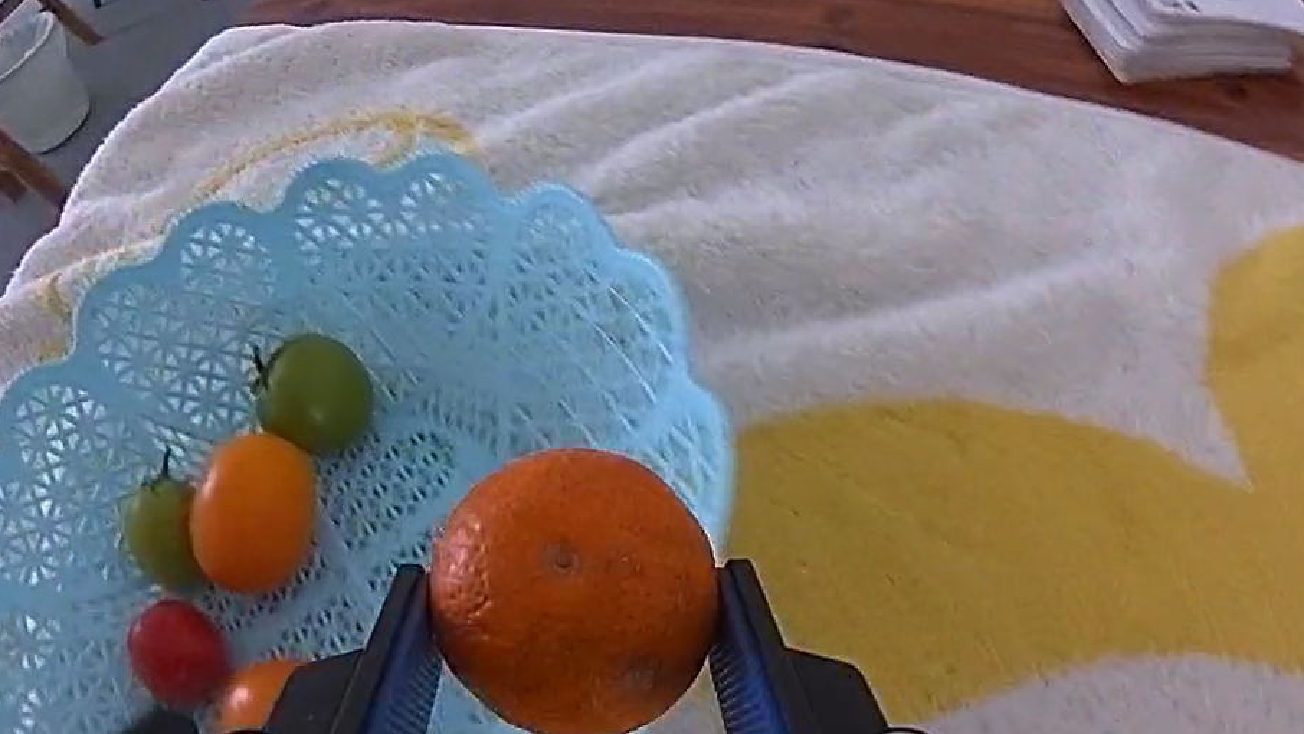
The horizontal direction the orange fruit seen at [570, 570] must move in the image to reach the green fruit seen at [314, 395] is left.
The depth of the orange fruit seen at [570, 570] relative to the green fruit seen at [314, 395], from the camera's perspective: closer.
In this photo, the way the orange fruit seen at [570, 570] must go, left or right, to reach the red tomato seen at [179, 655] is left.
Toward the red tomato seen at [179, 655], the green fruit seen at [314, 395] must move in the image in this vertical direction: down.
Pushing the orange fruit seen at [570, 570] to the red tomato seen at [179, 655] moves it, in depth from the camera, farther
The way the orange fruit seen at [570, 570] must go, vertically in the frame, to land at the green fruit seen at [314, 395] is up.
